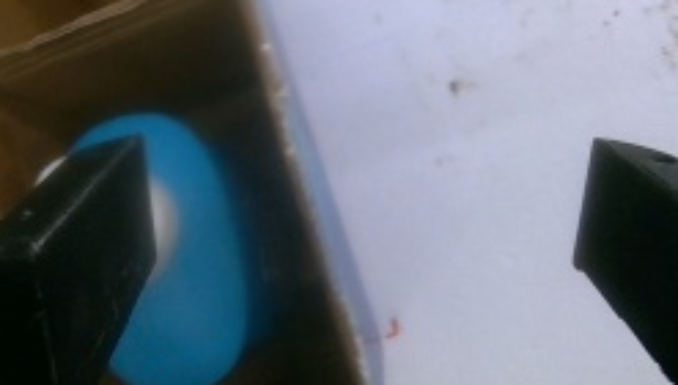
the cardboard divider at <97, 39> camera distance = 181 millimetres
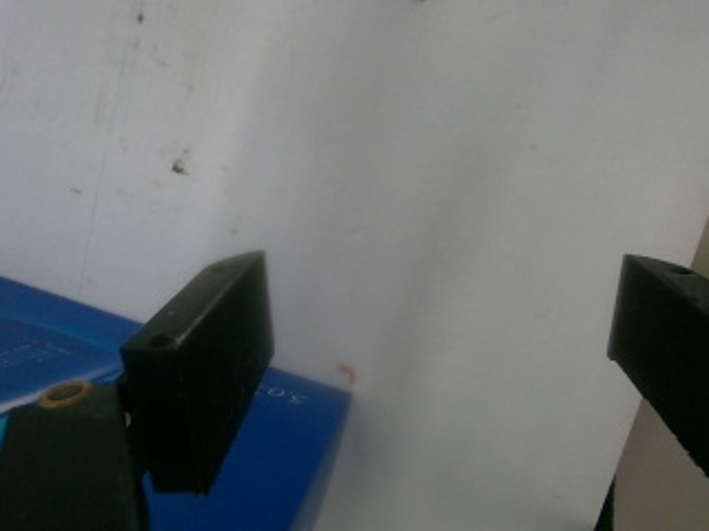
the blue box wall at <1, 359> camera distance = 191 millimetres
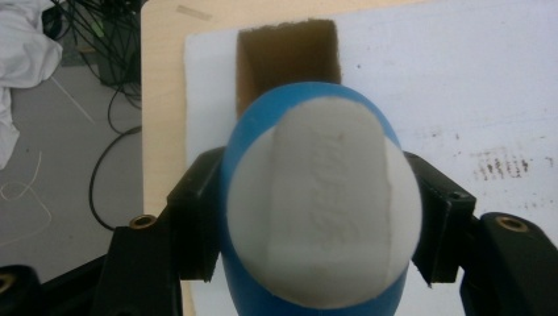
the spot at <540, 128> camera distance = 391 millimetres
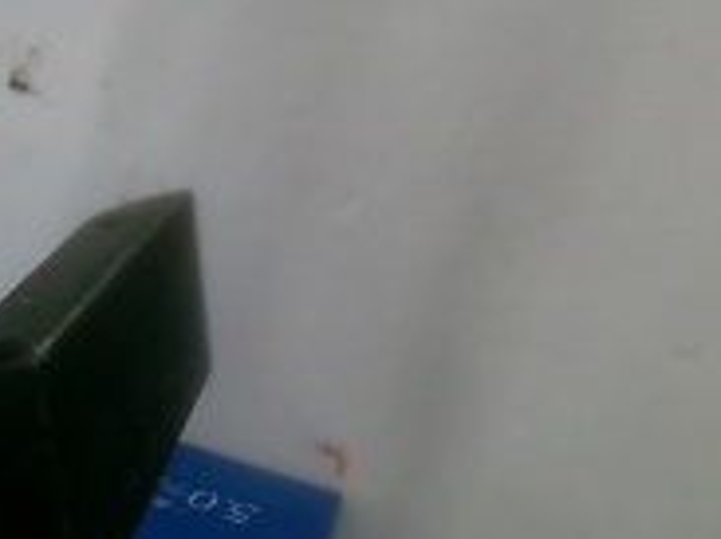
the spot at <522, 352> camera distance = 231 millimetres
